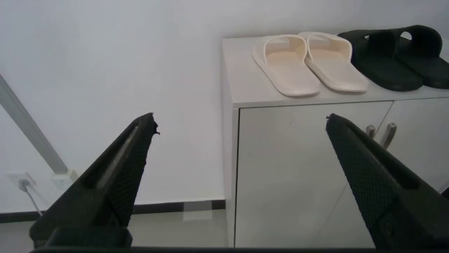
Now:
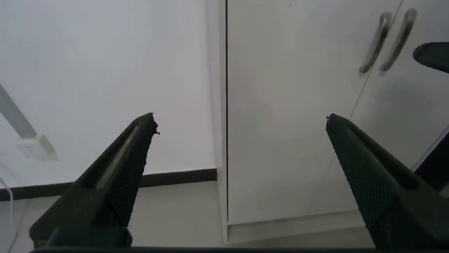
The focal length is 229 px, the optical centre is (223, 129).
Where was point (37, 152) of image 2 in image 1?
[68, 185]
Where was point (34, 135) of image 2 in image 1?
[66, 171]
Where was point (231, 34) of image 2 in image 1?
[242, 145]
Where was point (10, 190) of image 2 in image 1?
[41, 212]
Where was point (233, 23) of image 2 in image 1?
[244, 138]
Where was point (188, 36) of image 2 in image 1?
[203, 98]
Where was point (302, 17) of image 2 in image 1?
[300, 132]
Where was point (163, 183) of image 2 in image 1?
[175, 209]
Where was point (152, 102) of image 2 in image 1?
[169, 148]
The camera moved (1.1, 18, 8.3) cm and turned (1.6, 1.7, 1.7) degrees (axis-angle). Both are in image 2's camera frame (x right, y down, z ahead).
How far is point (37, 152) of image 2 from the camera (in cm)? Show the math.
Same point in image 1: (68, 185)
Lens distortion: small
Corrected for the turn = (68, 185) rotated by (-1.6, -1.7, -1.7) degrees = (59, 198)
Shift in y = 198 - 152 = 46 px
Pixels from centre = 198 - 129 = 69 px
Depth = (focal length × move down - pixels from centre × move ahead) / shift = (229 × 18 - 69 × 8.3) / 46 = (4122 - 572.7) / 46 = 3549.3 / 46 = 77.2 cm
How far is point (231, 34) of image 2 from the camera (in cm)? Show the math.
Same point in image 1: (242, 145)
Lens distortion: small
Corrected for the turn = (242, 145) rotated by (-1.6, -1.7, -1.7) degrees = (236, 151)
Shift in y = 151 - 34 = 117 px
Pixels from centre = 151 - 129 = 22 px
Depth = (focal length × move down - pixels from centre × move ahead) / shift = (229 × 18 - 22 × 8.3) / 117 = (4122 - 182.6) / 117 = 3939.4 / 117 = 33.7 cm
